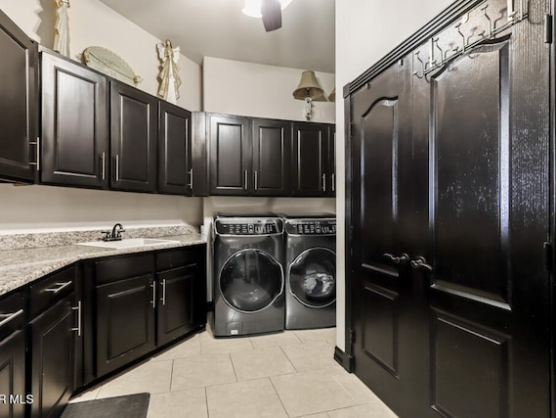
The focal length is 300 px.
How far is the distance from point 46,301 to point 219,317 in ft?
4.90

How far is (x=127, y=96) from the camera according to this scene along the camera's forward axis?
2.34m

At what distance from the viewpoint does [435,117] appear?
4.62 ft

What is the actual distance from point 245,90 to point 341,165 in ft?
6.11

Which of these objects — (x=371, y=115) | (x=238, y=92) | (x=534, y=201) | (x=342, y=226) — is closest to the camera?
(x=534, y=201)

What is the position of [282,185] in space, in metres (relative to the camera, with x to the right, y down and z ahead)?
(0.05, -0.26, 3.28)

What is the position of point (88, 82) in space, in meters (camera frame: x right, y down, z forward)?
(-1.33, -0.88, 2.06)

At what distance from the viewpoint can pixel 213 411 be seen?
1.74m

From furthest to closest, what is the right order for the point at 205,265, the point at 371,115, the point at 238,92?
the point at 238,92
the point at 205,265
the point at 371,115

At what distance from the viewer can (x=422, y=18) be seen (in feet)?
4.98

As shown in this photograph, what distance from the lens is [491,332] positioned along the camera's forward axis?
117 cm

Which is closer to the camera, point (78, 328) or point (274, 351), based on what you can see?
point (78, 328)

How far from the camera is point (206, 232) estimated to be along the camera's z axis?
3.31 m

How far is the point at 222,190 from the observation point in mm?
3093

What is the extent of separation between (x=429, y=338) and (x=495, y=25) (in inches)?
53.8

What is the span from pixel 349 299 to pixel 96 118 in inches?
88.2

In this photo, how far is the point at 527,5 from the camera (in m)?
1.04

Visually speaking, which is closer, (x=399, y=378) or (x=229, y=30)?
(x=399, y=378)

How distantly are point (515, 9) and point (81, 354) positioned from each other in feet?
9.04

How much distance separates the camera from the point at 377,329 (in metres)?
1.86

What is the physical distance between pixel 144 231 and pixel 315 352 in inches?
76.7

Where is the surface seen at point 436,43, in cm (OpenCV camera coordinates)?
(75, -78, 141)
